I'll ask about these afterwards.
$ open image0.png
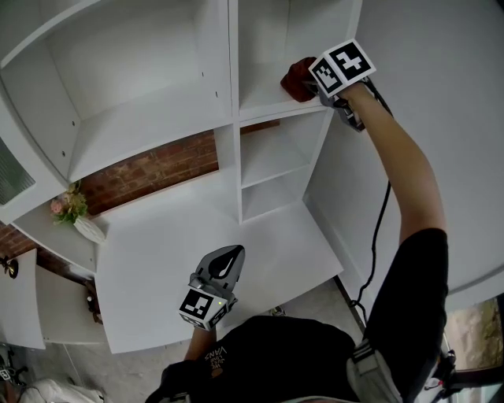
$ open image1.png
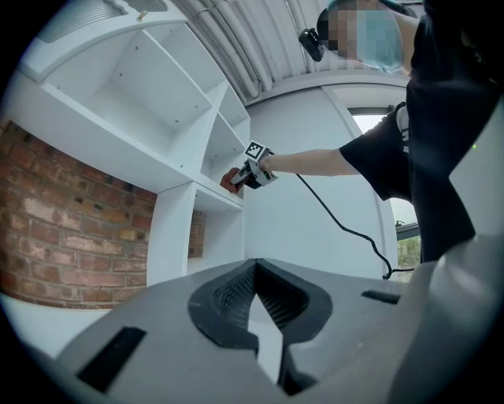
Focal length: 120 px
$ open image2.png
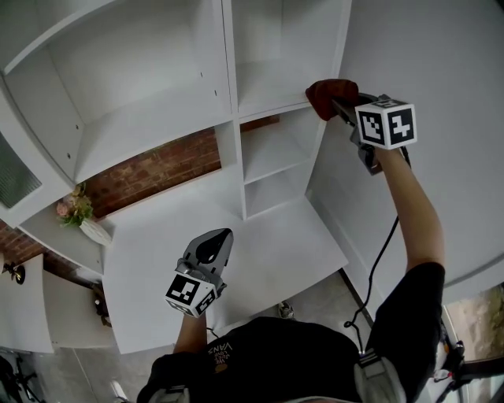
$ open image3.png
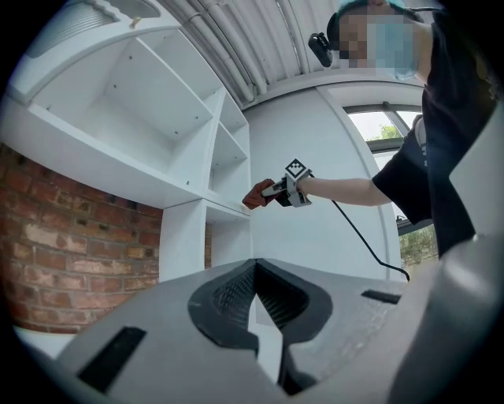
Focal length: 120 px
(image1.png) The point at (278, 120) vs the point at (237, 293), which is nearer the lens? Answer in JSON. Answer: {"value": "point at (237, 293)"}
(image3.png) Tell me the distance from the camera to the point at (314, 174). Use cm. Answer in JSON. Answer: {"value_cm": 80.1}
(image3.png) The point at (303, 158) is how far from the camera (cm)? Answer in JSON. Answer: {"value_cm": 87.1}
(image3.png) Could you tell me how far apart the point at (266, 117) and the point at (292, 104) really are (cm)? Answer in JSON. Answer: {"value_cm": 34.5}
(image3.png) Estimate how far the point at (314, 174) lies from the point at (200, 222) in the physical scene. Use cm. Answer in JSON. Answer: {"value_cm": 81.8}
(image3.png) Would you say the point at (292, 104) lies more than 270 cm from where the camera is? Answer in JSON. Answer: {"value": false}
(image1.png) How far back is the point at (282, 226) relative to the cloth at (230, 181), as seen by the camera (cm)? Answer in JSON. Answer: {"value_cm": 30.8}
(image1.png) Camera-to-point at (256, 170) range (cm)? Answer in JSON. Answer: {"value_cm": 40.9}
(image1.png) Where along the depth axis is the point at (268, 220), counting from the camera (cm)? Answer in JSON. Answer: {"value_cm": 82.9}
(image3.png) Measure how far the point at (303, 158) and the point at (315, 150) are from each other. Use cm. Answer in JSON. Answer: {"value_cm": 12.1}
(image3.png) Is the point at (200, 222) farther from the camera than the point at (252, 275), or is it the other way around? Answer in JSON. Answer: {"value": "point at (200, 222)"}
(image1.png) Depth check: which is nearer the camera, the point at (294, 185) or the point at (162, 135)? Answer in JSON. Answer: {"value": "point at (162, 135)"}
